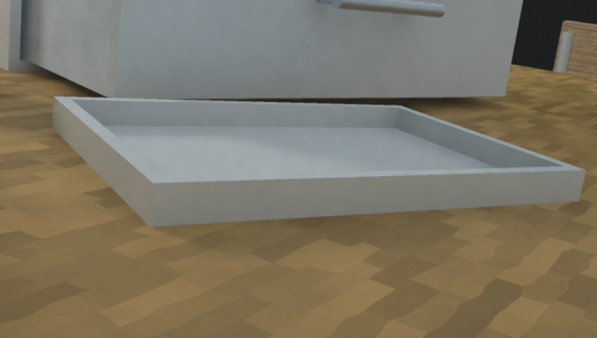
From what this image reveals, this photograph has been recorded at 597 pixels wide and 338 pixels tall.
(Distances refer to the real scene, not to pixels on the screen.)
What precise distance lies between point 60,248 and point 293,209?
3.94 inches

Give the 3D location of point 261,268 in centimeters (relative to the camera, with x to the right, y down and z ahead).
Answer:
(-1.3, 3.4, 26.7)

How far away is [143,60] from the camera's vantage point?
1.581 ft

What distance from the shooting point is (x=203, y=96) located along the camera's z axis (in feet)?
1.693

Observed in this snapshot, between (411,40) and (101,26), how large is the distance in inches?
9.97

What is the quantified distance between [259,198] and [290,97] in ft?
0.840

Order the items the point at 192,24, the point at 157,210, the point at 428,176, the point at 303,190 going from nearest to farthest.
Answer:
the point at 157,210 → the point at 303,190 → the point at 428,176 → the point at 192,24

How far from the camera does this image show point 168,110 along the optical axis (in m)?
0.453

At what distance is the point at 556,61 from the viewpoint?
2061 mm

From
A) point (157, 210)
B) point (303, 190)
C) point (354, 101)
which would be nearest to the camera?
point (157, 210)

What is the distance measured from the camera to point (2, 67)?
59.6cm

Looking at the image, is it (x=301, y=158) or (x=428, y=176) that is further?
(x=301, y=158)

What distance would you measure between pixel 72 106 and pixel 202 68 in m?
0.122

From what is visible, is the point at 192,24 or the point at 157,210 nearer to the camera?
the point at 157,210

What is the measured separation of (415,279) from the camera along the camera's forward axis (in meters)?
0.275

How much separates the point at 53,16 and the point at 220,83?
13.4 centimetres

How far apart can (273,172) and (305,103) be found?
0.131m

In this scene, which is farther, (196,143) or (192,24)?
(192,24)

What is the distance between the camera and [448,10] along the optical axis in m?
0.641

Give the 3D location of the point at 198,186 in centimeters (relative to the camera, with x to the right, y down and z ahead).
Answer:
(-3.8, 0.7, 30.0)

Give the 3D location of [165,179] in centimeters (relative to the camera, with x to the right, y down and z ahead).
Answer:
(-5.1, 0.4, 29.7)

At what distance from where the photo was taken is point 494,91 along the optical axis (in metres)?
0.708

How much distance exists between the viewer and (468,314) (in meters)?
0.251
